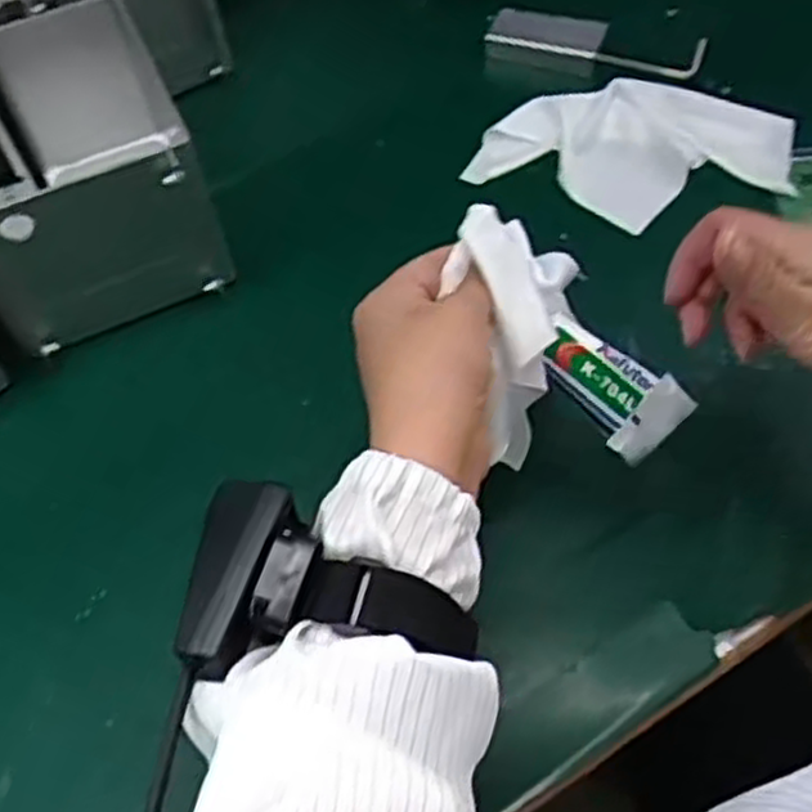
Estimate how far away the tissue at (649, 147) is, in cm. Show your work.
Edges: (508, 113), (791, 194)
Physical size ≈ 18.6 cm
Apparent size = √((791 − 508)² + (194 − 113)²) = 294 px
Focal length ≈ 970 px
Depth = focal length × physical size / apparent size = 970 × 18.6 / 294 = 61.4 cm
